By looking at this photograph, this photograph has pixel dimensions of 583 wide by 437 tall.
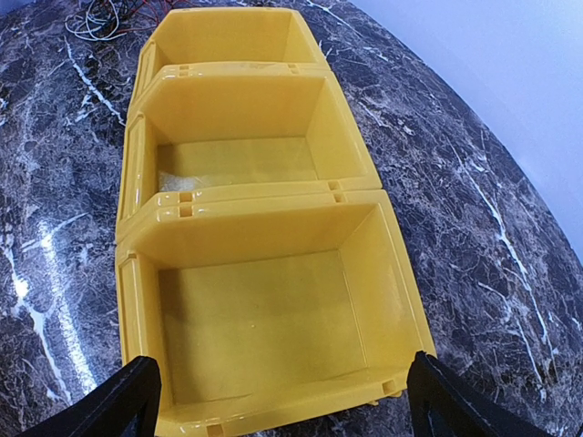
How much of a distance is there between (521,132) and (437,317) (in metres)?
0.343

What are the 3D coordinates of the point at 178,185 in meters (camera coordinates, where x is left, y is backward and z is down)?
(0.089, -0.254, -0.029)

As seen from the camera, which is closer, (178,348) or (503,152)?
(178,348)

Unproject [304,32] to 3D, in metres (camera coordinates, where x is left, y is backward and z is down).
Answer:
(-0.021, -0.271, -0.185)

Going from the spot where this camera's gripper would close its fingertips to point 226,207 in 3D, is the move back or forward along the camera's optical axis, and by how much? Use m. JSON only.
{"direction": "forward", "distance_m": 0.073}

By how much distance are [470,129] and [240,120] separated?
0.326 m

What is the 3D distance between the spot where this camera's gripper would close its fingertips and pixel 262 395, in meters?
0.106

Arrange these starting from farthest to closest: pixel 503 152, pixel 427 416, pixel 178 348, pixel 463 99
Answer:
1. pixel 463 99
2. pixel 503 152
3. pixel 178 348
4. pixel 427 416

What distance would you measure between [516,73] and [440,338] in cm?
39.5

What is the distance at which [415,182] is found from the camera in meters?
0.307

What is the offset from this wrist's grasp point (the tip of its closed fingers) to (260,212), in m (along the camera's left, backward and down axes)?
(0.013, -0.076, -0.056)

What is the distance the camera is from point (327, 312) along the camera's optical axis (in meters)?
0.227

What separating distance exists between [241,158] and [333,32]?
30.7cm

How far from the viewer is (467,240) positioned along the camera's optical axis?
0.285 m

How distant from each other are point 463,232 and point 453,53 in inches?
13.03

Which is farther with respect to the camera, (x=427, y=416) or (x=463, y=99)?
(x=463, y=99)

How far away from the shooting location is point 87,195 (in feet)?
0.783

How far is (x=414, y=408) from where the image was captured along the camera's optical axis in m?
0.090

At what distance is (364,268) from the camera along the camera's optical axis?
208 millimetres

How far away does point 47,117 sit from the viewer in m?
0.269

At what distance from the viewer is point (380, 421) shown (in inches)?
7.68

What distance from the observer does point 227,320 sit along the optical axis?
0.213 meters

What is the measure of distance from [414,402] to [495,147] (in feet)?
1.373

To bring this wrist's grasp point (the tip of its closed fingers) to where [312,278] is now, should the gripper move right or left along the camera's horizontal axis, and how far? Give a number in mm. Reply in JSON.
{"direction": "right", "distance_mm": 23}

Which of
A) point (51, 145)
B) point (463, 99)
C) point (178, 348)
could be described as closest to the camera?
point (178, 348)

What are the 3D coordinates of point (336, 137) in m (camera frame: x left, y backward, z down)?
(-0.041, -0.235, -0.063)

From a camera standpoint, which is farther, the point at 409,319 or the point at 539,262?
the point at 539,262
